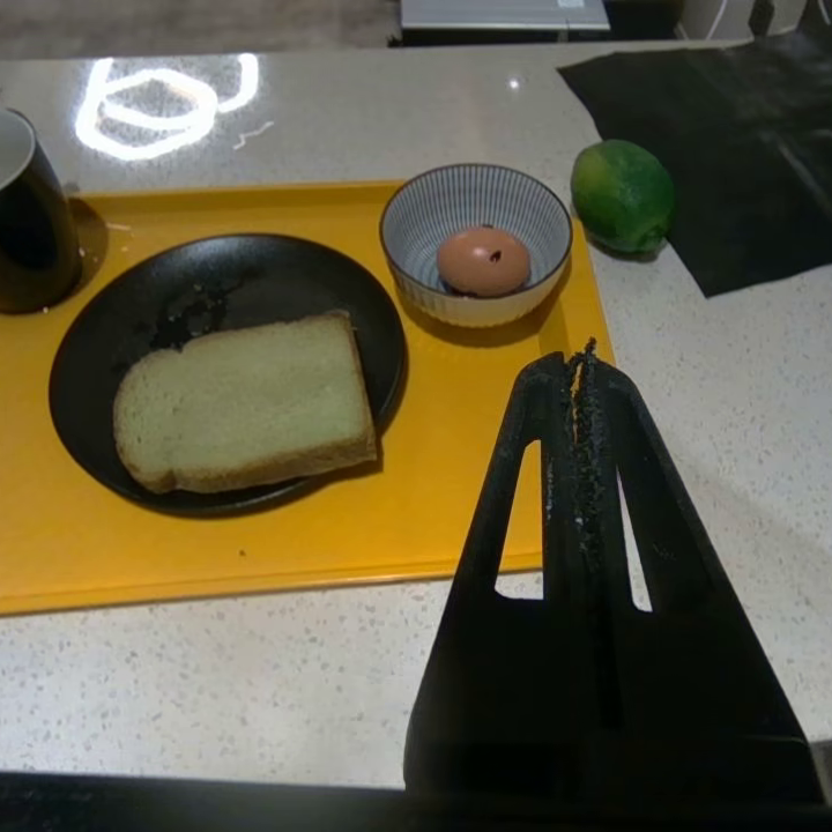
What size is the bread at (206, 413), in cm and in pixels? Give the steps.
True size ≈ 13.5 cm
Opposite edges: (114, 429), (364, 388)
Size in the image = √((364 − 114)² + (429 − 388)²) = 253 px
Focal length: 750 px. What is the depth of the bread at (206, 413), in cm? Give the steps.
Distance = focal length × true size ÷ size in the image = 750 × 13.5 ÷ 253 = 40.0 cm
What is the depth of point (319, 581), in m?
0.37
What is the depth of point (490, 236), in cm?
45.9
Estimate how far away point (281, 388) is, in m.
0.41
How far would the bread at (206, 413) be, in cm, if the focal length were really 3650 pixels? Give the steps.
Distance = focal length × true size ÷ size in the image = 3650 × 13.5 ÷ 253 = 194.8 cm
